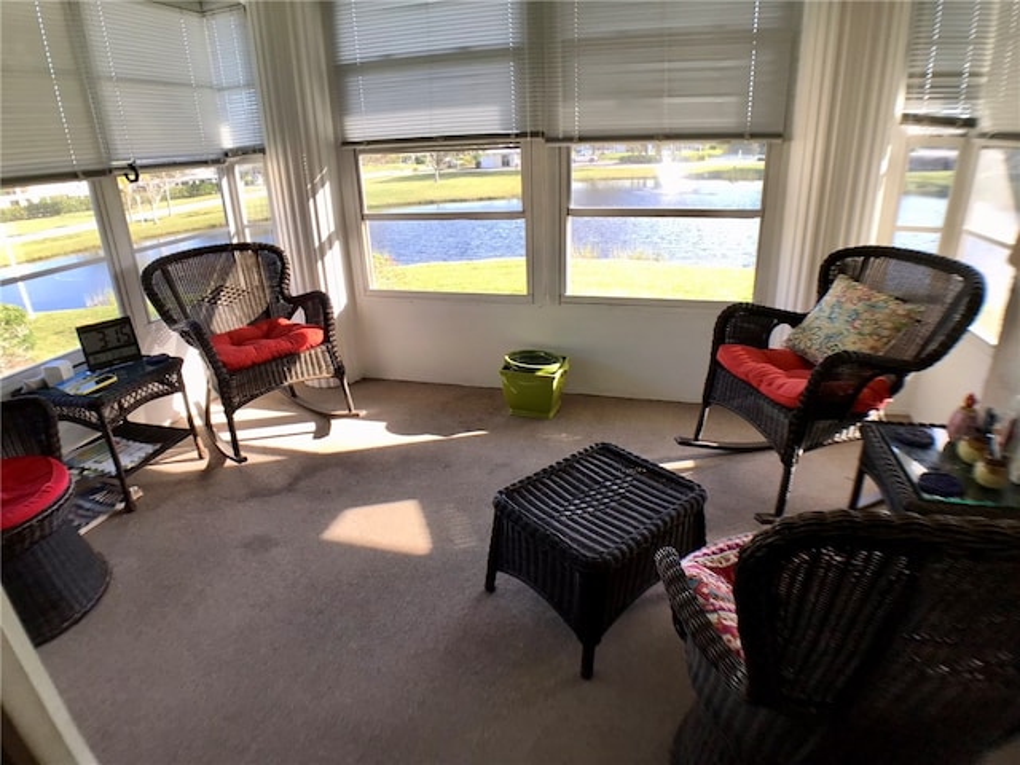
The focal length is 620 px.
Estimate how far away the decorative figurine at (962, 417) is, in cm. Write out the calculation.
Edge pixels: (977, 401), (948, 438)
Real size ≈ 14.9 cm
Apparent size = sqrt((977 - 948)^2 + (438 - 401)^2) = 47 px
Distance = focal length * real size / apparent size = 620 * 14.9 / 47 = 196.6 cm
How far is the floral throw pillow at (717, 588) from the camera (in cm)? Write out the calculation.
Edge pixels: (750, 532), (739, 658)
Real size ≈ 28.9 cm
Apparent size = sqrt((750 - 739)^2 + (658 - 532)^2) = 126 px
Distance = focal length * real size / apparent size = 620 * 28.9 / 126 = 142.2 cm
